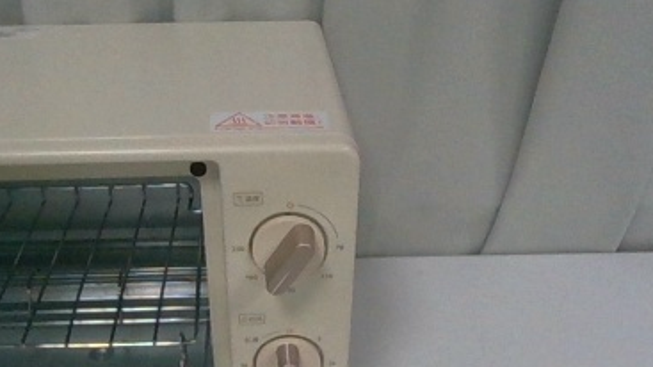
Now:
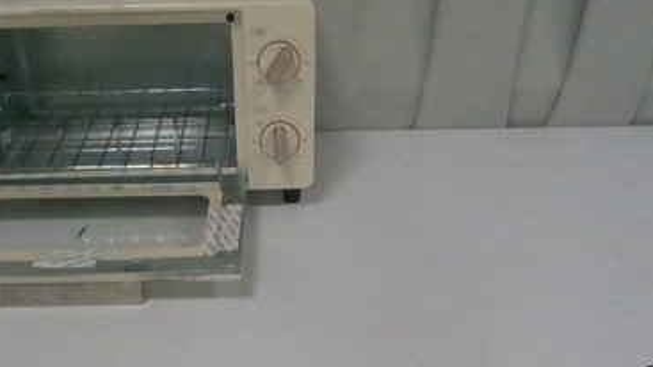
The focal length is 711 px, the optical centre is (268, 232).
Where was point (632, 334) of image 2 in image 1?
out of view
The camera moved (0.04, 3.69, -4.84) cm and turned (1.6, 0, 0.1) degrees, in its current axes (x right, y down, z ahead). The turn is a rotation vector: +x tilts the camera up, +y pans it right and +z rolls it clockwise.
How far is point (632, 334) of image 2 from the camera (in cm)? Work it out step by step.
Same point in image 1: out of view, so can't triangulate
Estimated depth ≈ 52.2 cm
